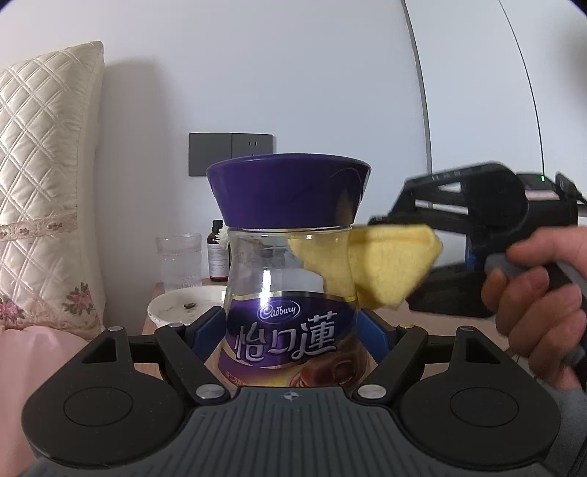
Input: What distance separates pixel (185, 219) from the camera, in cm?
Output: 50.8 centimetres
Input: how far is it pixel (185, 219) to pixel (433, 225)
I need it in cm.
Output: 45.4 centimetres
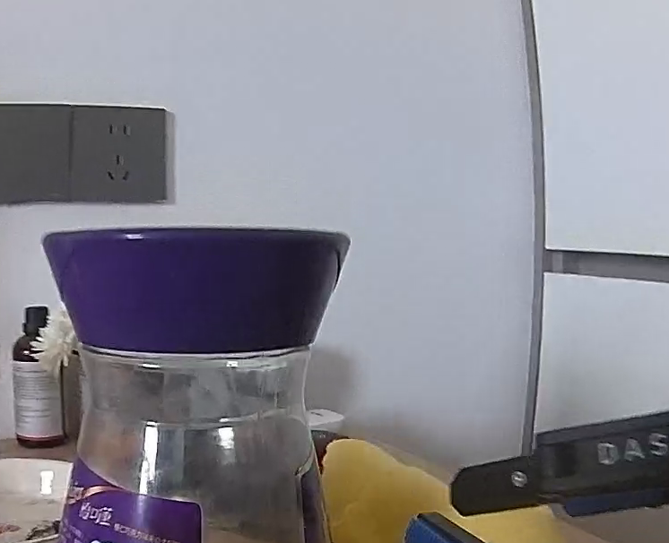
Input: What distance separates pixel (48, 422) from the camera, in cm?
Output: 48.9 centimetres
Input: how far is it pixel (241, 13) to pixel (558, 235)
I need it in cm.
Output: 44.1 centimetres
